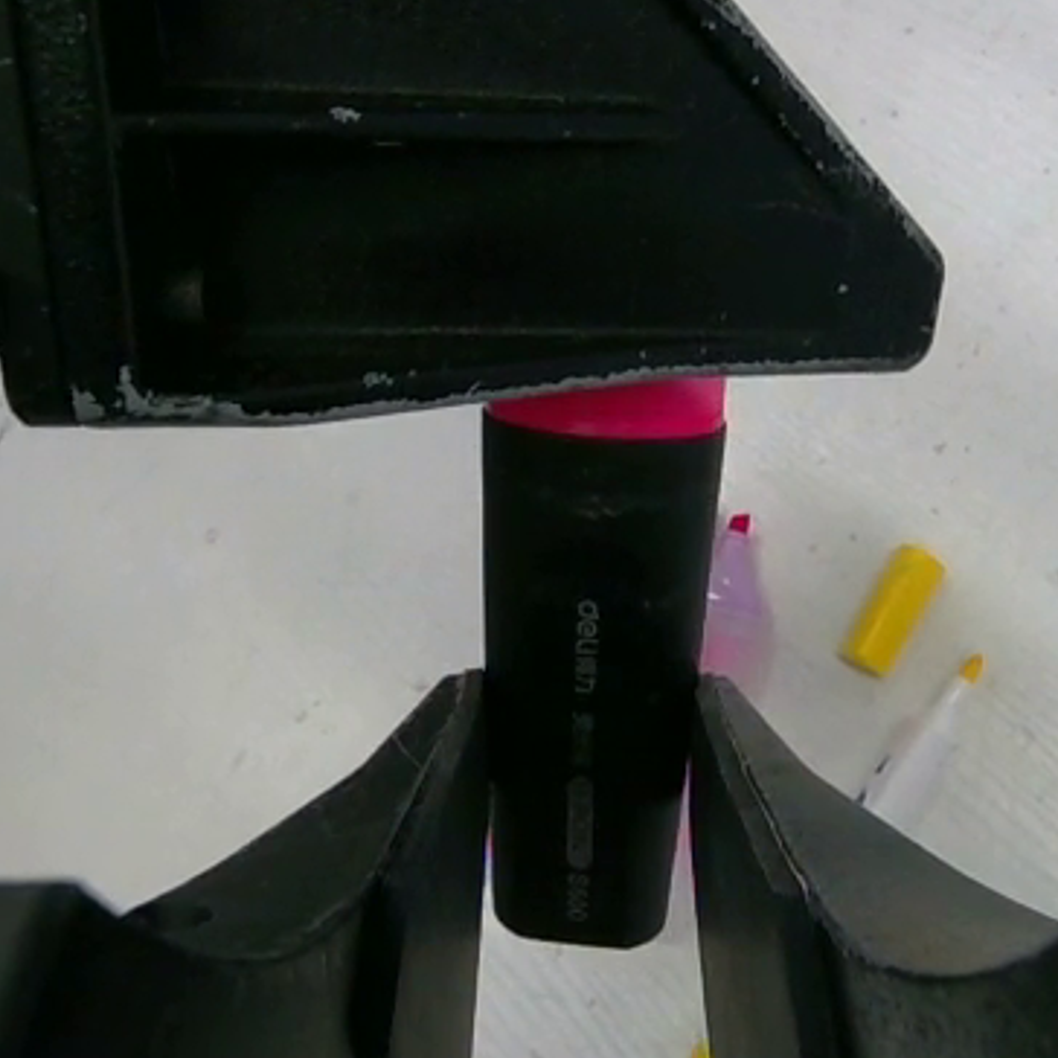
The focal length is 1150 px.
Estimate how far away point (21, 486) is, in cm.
36.6
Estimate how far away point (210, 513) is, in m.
0.340
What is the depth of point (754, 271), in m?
0.109
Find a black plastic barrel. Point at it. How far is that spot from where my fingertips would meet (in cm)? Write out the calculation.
Where the fingertips would meet: pixel (587, 659), depth ≈ 14.9 cm
Black plastic barrel: pixel (576, 562), depth ≈ 12.7 cm
Ahead = object depth − fingertip depth = 12.7 − 14.9 = -2.2 cm
Right of the fingertips ≈ -0.1 cm
Down from the fingertips ≈ -1.3 cm
Straight-line distance = √(ahead² + right² + down²) = √((-2.2)² + (-0.1)² + (-1.3)²) = 2.6 cm
